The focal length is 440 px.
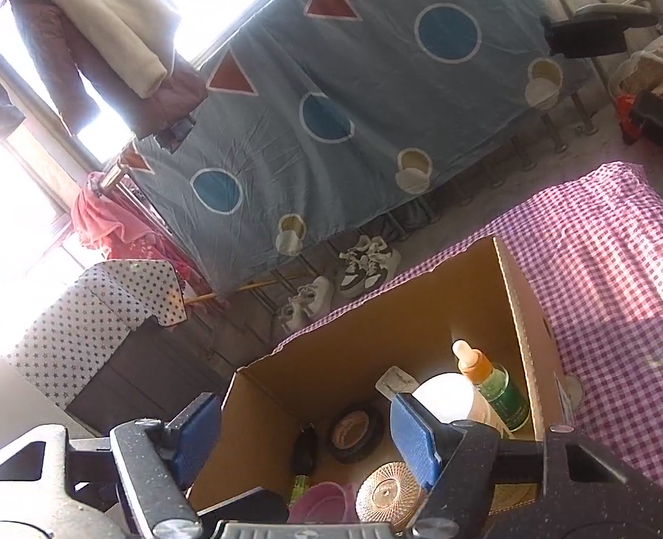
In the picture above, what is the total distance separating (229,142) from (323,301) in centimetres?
68.1

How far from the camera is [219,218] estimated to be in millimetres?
1702

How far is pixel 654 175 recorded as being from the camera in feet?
3.11

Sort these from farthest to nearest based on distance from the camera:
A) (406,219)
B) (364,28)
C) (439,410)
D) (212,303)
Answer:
(212,303)
(406,219)
(364,28)
(439,410)

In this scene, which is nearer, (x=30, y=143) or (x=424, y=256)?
(x=424, y=256)

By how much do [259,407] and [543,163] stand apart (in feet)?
4.45

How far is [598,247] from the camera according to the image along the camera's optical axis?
35.2cm

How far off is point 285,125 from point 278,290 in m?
0.75

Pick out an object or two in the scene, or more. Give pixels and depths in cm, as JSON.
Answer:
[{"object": "pink bowl", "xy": [319, 503], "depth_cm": 35.7}, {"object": "white bottle", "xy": [447, 395], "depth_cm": 23.4}, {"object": "dark tape roll", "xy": [355, 432], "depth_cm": 40.4}]

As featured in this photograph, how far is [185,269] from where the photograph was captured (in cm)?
183.9

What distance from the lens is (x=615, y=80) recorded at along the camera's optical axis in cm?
115.3

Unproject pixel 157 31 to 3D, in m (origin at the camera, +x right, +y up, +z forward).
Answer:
(-0.429, 0.614, 0.954)

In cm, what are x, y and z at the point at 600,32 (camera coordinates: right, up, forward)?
(60.2, 53.2, 75.0)

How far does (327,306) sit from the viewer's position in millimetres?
1662

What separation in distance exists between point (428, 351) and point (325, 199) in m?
1.27

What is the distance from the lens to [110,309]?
117.6cm

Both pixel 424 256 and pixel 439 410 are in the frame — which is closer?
pixel 439 410

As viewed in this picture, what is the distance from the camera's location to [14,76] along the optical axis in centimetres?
169.9
